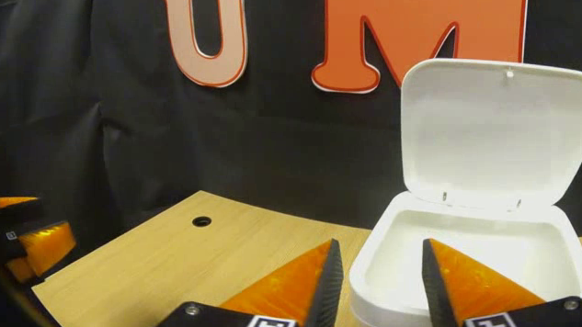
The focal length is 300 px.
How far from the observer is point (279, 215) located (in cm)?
69.6

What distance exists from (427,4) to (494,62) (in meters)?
0.18

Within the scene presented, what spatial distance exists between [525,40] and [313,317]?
405 millimetres

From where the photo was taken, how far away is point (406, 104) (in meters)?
0.26

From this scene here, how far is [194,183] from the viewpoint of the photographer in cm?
79.8

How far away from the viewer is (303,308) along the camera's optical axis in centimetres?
10.2

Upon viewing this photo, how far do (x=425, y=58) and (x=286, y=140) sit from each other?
308 millimetres

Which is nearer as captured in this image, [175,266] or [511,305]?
[511,305]

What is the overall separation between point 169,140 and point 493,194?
0.73m

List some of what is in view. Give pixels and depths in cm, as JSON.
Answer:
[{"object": "bin", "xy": [503, 140], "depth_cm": 22.5}]

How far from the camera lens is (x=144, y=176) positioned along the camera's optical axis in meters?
0.77

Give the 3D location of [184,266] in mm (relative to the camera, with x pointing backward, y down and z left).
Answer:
(-549, 244, 233)

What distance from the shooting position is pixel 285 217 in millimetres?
686

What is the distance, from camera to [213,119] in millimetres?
641

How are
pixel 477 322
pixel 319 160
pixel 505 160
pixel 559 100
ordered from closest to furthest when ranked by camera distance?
1. pixel 477 322
2. pixel 559 100
3. pixel 505 160
4. pixel 319 160

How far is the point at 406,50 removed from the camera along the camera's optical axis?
347mm

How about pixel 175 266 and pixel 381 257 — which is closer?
pixel 381 257

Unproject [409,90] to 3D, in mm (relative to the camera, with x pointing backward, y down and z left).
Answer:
(-247, -76, -108)
